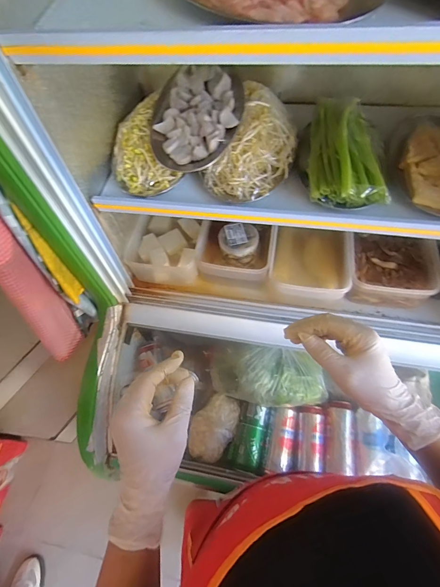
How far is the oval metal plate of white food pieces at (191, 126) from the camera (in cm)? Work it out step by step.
Edges: (195, 65), (195, 172)
True size ~ 18.9 cm
Size in pixels = 172 - 65 = 107 px
Focal length ~ 310 px
Depth = focal length * true size / size in pixels = 310 * 18.9 / 107 = 54.8 cm
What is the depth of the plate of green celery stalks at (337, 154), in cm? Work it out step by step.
Edges: (342, 99), (342, 209)
True size ~ 19.0 cm
Size in pixels = 209 - 99 = 110 px
Depth = focal length * true size / size in pixels = 310 * 19.0 / 110 = 53.5 cm
